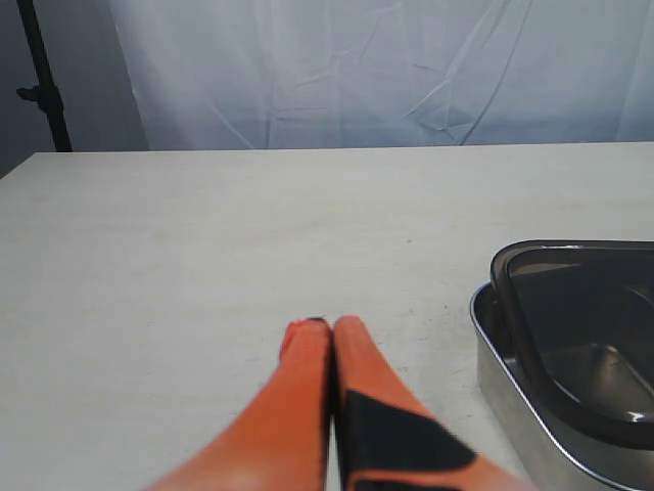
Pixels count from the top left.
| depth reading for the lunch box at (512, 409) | 281 mm |
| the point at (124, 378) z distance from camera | 353 mm |
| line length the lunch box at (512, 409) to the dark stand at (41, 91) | 730 mm |
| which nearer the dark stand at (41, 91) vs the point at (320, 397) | the point at (320, 397) |
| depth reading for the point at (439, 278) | 438 mm |
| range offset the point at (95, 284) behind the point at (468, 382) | 104 mm |
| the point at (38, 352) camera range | 377 mm |
